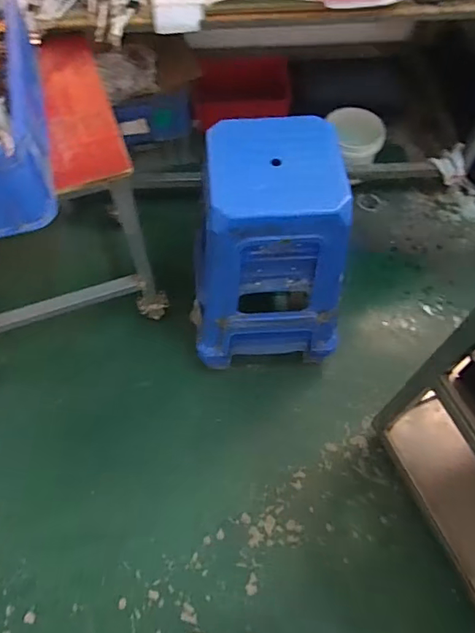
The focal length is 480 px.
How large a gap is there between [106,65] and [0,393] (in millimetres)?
1163

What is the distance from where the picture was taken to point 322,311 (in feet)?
4.264

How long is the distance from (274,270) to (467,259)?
3.399 ft

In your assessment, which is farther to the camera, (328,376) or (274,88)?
(274,88)

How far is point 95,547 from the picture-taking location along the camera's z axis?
1.323 metres

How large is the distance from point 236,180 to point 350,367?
764 mm

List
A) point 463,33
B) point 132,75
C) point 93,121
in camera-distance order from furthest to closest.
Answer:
point 463,33, point 132,75, point 93,121

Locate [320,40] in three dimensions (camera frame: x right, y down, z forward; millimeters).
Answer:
(386, -1286, 2186)

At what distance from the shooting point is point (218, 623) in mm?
1269

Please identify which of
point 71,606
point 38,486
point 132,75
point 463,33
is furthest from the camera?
point 463,33

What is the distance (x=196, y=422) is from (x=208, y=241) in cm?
64.2

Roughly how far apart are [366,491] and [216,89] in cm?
160.7

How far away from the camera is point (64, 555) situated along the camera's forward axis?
1.319 metres

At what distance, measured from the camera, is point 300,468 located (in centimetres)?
145.3

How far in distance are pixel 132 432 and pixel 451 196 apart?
155.8 centimetres

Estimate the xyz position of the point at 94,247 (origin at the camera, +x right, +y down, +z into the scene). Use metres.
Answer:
(-0.550, -0.268, 1.837)

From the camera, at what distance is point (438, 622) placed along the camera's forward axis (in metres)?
1.306

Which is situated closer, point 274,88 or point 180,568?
point 180,568

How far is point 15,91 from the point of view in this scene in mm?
803

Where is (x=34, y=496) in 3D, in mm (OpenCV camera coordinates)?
(-582, 513, 1402)

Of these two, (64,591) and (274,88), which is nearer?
(64,591)

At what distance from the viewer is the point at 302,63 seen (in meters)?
2.369

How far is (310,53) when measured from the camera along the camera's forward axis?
231.8 centimetres
